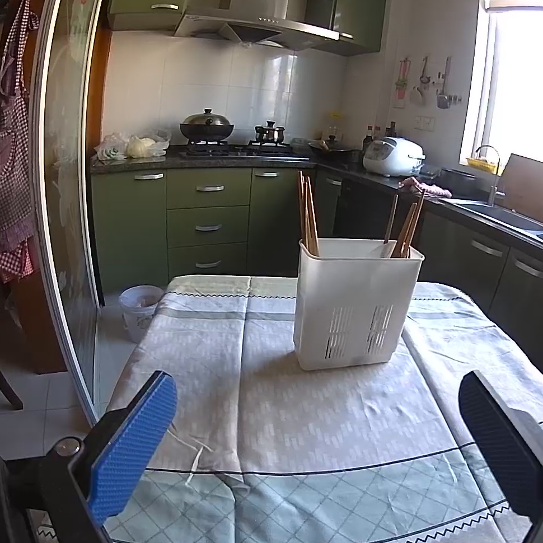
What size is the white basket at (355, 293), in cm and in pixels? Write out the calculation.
Real size ≈ 16.3 cm
Edge pixels: (353, 365), (363, 239)
Size in pixels = √((363 − 353)² + (365 − 239)²) = 126 px
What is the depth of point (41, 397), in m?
1.021
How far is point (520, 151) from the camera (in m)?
1.464
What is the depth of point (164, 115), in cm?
185.0
